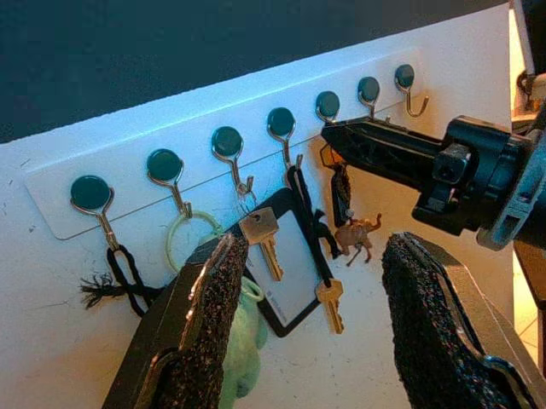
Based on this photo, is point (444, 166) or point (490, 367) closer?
point (490, 367)

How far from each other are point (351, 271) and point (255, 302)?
10.0 cm

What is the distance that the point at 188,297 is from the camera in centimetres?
8.0

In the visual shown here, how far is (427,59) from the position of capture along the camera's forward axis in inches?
12.12

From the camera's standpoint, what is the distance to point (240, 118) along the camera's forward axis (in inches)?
9.26

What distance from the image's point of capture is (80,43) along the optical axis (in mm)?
187

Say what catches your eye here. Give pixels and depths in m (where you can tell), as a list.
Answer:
- hook rail (51, 217): 0.189 m
- black cord (129, 276)
- card holder (290, 268): 0.265 m
- green ring (189, 243)
- wall rack (197, 119): 0.222 m

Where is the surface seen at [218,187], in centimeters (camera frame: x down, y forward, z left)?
(-1.1, 23.4, 3.7)

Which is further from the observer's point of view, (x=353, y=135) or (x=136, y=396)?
(x=353, y=135)

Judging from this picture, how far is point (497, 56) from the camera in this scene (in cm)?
35.3

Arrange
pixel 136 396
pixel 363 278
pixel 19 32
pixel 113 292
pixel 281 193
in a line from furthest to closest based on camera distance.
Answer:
pixel 363 278 > pixel 281 193 > pixel 113 292 > pixel 19 32 > pixel 136 396

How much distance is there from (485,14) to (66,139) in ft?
1.261

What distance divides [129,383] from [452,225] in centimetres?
18.6

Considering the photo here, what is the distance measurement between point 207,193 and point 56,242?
91 mm

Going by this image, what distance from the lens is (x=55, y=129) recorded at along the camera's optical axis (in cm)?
18.7

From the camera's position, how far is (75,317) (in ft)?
0.658

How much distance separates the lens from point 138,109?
0.672 ft

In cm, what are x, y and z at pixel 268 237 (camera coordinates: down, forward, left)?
(2.4, 24.4, 0.4)
